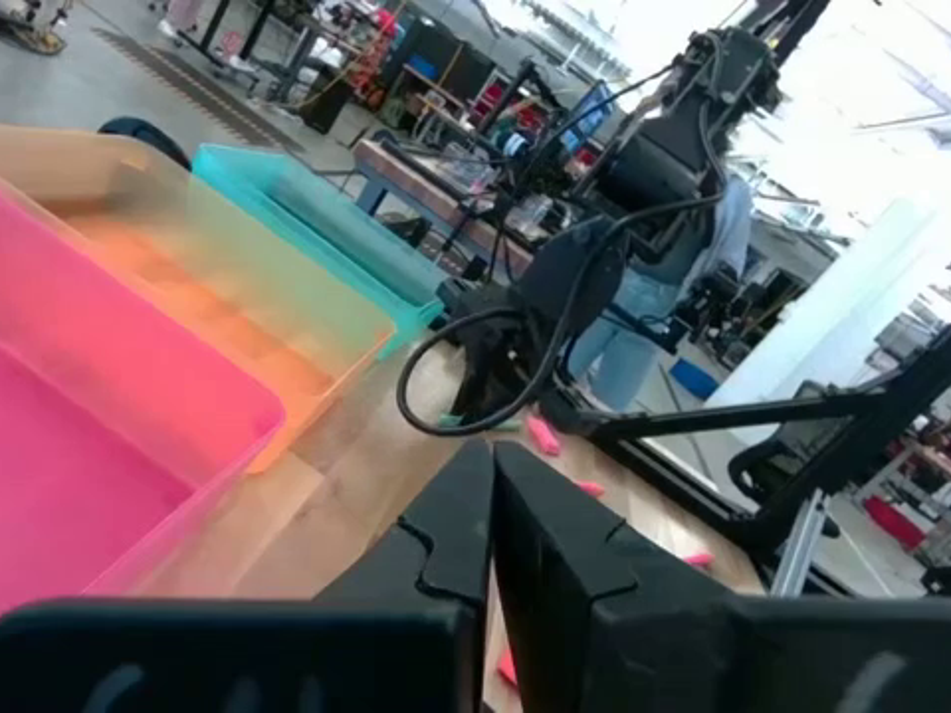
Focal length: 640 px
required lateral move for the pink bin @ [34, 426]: left
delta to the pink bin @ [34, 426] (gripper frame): 0.202 m left / 0.075 m down / 0.173 m forward
